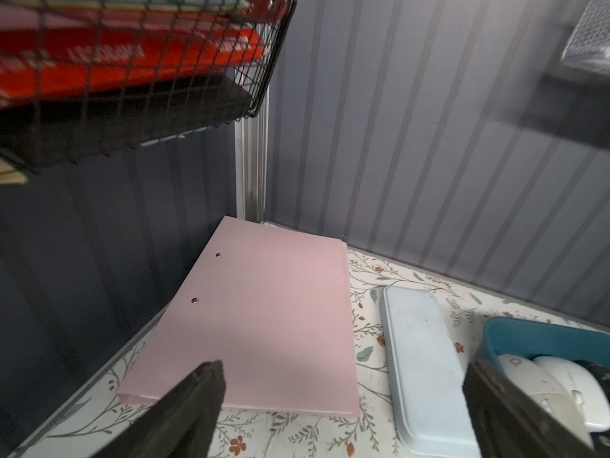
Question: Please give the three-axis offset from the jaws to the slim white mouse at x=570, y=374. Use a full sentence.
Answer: In gripper coordinates, the offset from the fingertips to the slim white mouse at x=570, y=374 is 11.5 in right, 8.4 in down and 5.9 in forward.

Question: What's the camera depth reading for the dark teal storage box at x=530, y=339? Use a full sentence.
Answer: From the lens, the dark teal storage box at x=530, y=339 is about 14.4 in away.

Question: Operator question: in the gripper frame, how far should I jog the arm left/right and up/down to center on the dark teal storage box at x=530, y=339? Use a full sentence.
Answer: Aligning the claw with the dark teal storage box at x=530, y=339 in the tool frame takes 10.7 in right and 8.3 in down.

